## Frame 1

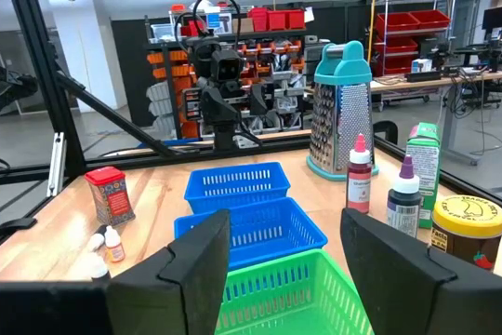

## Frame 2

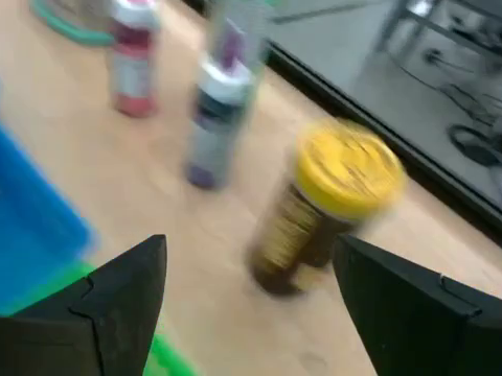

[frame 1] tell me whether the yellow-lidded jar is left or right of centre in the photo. right
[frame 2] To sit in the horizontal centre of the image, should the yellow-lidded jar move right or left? left
